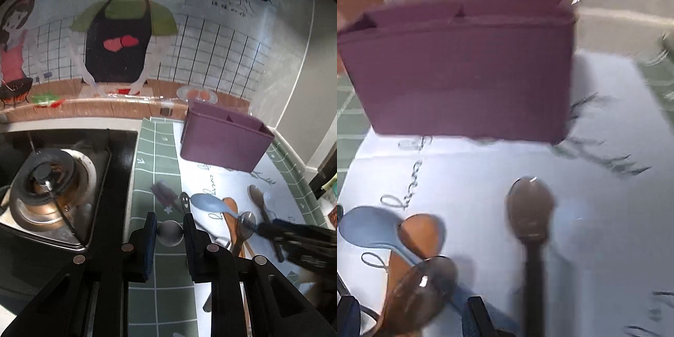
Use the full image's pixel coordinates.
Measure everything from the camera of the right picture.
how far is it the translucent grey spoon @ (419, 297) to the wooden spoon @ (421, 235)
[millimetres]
43
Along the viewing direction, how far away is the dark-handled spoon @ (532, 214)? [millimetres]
205
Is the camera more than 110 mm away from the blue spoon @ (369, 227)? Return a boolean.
true
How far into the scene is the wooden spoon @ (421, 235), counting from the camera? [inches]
7.7
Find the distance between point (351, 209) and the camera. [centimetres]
22.0
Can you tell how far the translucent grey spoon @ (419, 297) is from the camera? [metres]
0.167
